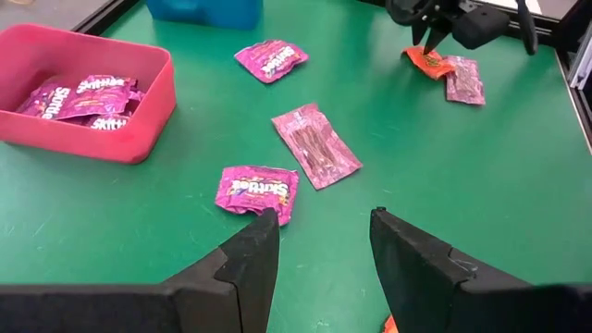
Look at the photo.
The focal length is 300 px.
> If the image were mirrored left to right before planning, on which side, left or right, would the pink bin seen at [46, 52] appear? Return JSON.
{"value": "right"}
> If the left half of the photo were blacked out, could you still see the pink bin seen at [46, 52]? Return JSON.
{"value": "no"}
